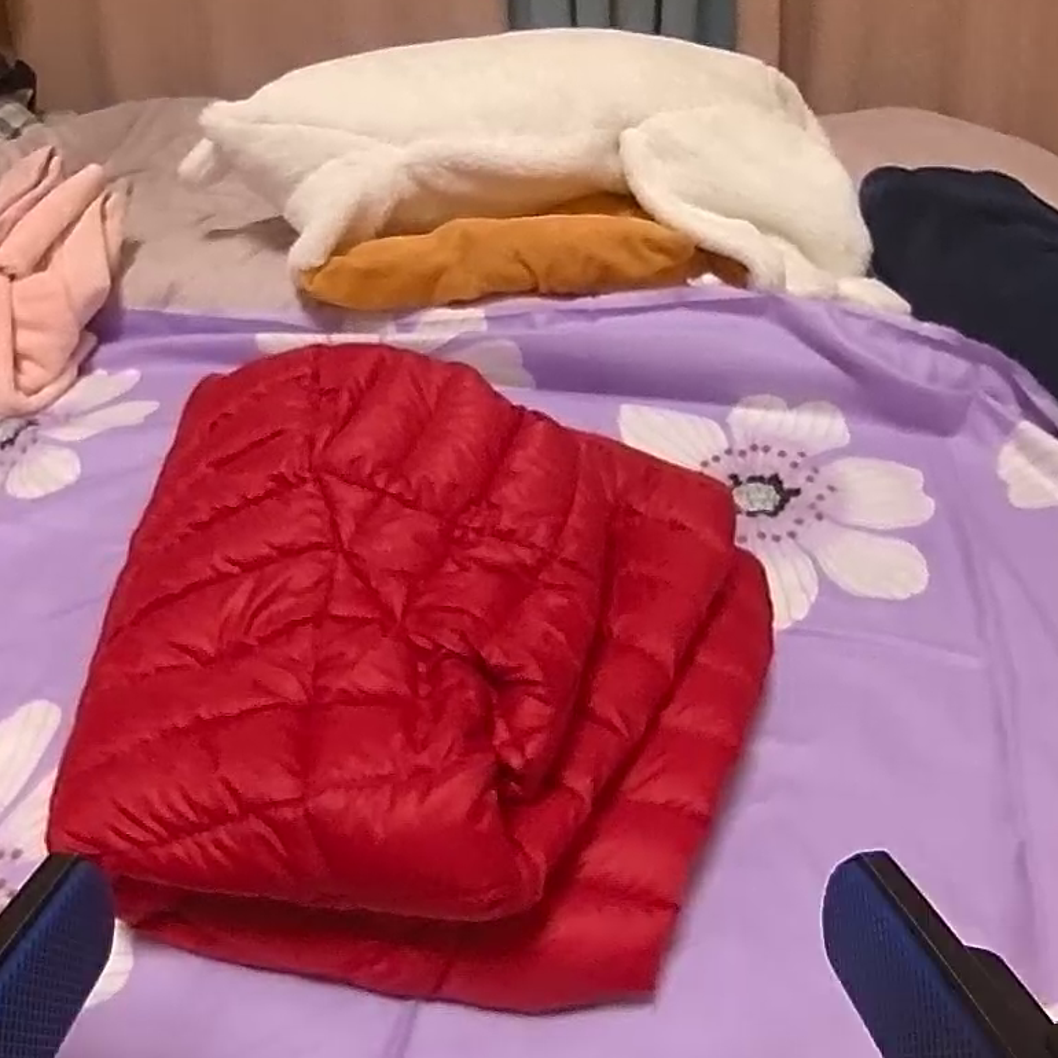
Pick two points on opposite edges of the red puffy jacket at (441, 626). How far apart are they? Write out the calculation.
Real size ≈ 22.4 cm
Endpoints: (325, 976), (515, 407)
Apparent size = √((515 − 325)² + (976 − 407)²) = 600 px
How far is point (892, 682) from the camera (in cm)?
38.0
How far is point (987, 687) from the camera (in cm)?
36.8
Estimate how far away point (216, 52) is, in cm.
118.0
